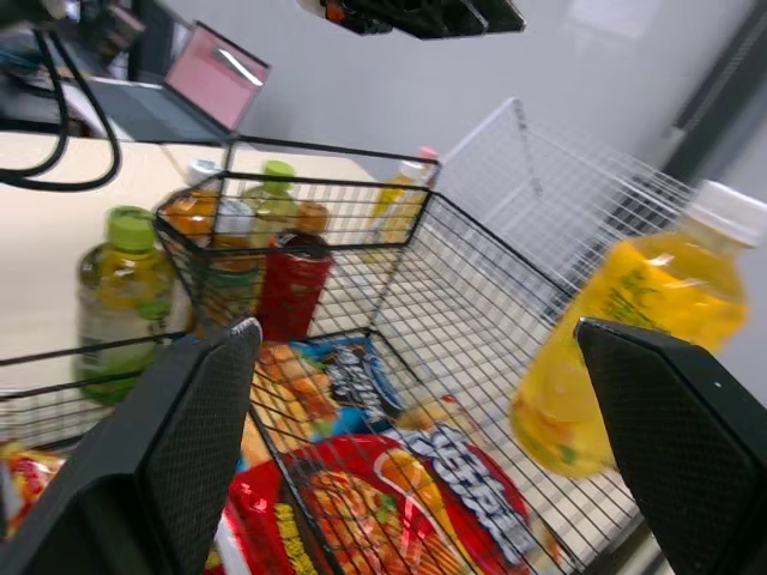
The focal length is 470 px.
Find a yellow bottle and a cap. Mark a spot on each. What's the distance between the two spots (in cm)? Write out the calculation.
Yellow bottle: pixel (672, 282), depth ≈ 18.3 cm
Cap: pixel (731, 212), depth ≈ 17.8 cm
Offset across the image ≈ 3.3 cm
Depth offset = 18.3 - 17.8 = 0.5 cm
Total distance = sqrt(offset across the image^2 + depth offset^2) = sqrt(3.3^2 + 0.5^2) = 3.3 cm
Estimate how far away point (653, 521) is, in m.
0.077
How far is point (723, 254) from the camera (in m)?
0.185
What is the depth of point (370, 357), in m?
0.381
